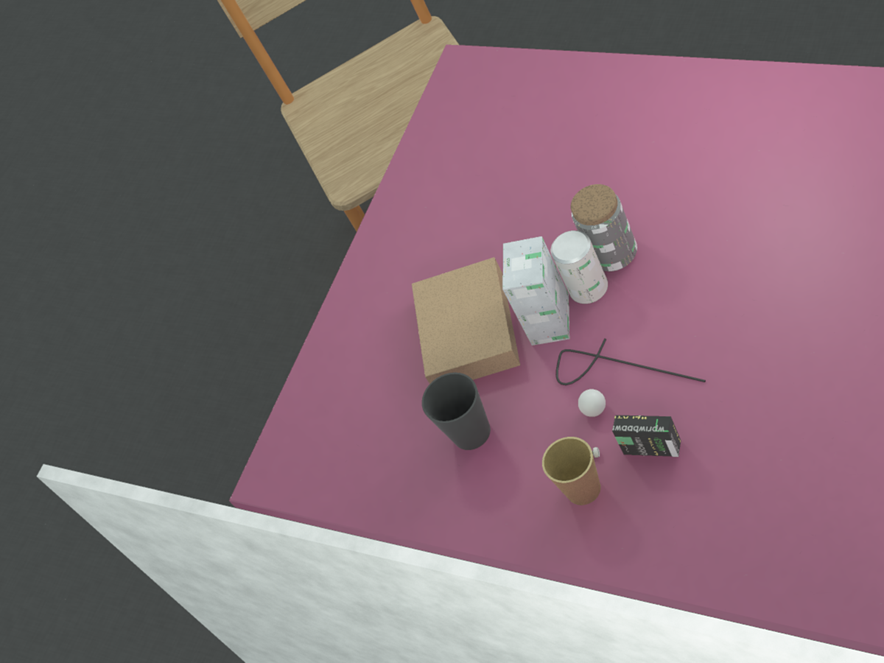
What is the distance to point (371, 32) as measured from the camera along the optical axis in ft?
14.45

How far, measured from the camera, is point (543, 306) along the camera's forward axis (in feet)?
7.97

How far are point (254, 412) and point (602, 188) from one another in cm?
154.1

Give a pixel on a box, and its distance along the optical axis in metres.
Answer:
[647, 435], 2.279 metres

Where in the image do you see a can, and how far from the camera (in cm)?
(579, 267), 244.6 cm

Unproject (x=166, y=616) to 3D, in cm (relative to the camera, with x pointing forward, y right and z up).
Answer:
(351.4, -63.1, -65.4)

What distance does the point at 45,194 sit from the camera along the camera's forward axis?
4.48m

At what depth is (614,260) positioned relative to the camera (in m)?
2.52

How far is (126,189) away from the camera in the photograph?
4377 mm

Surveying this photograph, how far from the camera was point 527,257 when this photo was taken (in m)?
2.41

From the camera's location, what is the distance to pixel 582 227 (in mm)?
2464

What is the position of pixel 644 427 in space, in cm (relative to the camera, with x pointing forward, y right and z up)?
(227.4, 30.1, -14.3)

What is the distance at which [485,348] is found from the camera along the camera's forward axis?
8.163 ft

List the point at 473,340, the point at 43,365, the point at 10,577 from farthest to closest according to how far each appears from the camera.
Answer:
the point at 43,365, the point at 10,577, the point at 473,340

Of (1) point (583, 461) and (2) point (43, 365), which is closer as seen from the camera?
(1) point (583, 461)

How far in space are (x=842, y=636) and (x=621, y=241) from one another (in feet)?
2.43

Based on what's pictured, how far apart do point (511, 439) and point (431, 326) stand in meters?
0.25

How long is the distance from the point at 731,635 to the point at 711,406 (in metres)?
0.70

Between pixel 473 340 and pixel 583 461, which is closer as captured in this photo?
pixel 583 461
